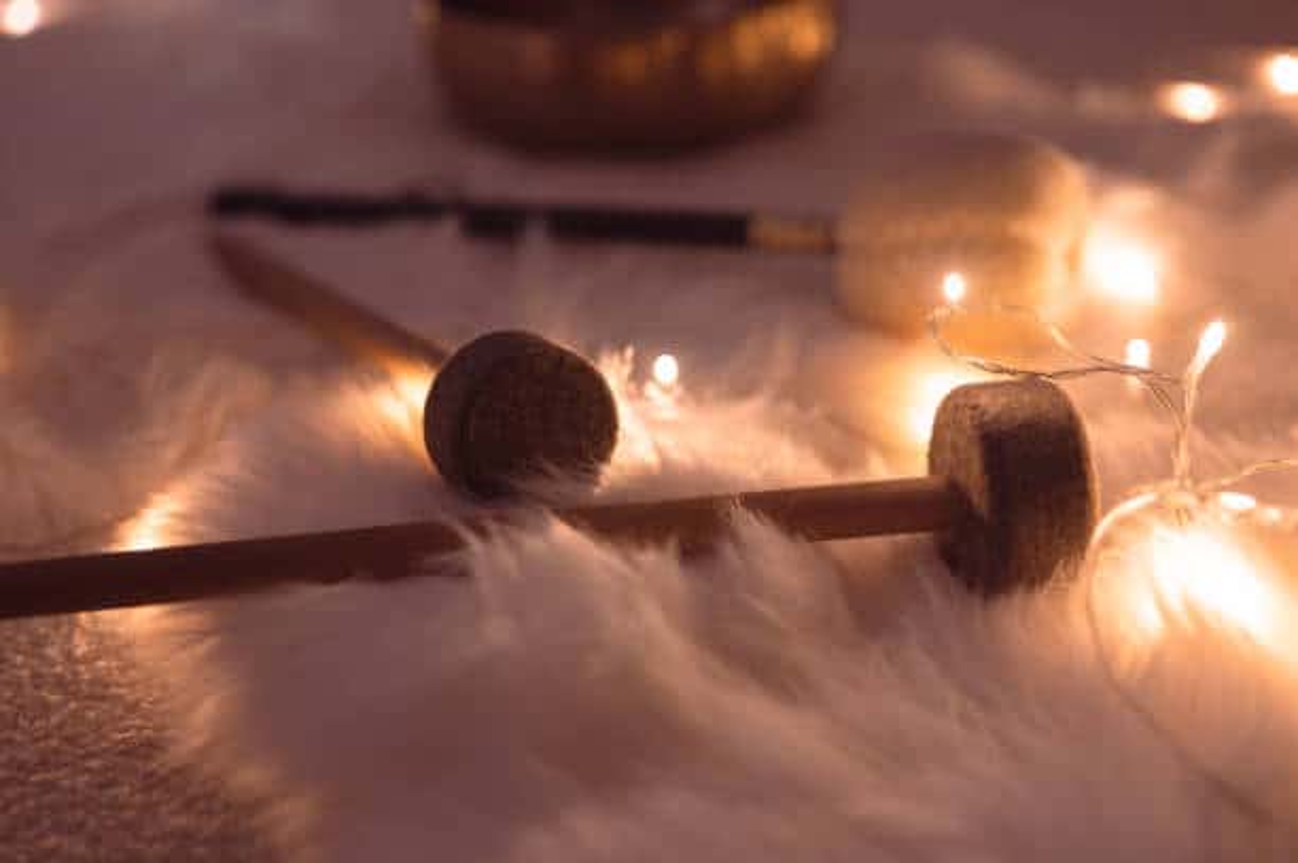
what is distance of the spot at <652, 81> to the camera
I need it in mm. About 749 mm
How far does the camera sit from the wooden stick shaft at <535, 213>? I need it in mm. About 710 mm
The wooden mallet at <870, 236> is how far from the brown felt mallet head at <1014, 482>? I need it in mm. About 151 mm
